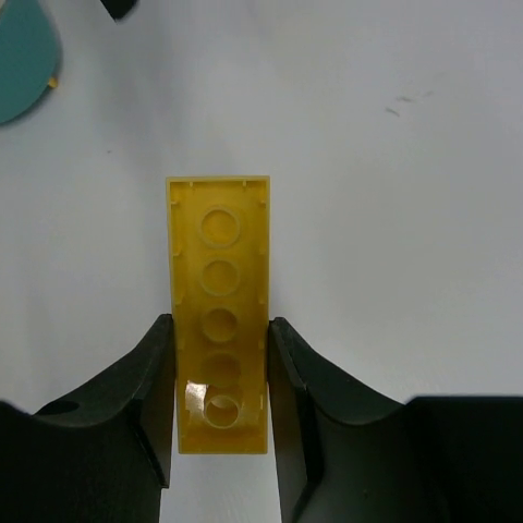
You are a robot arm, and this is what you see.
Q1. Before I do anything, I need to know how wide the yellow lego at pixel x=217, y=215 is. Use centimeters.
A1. 3.0 cm

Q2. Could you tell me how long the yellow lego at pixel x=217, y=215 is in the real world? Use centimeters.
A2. 9.1 cm

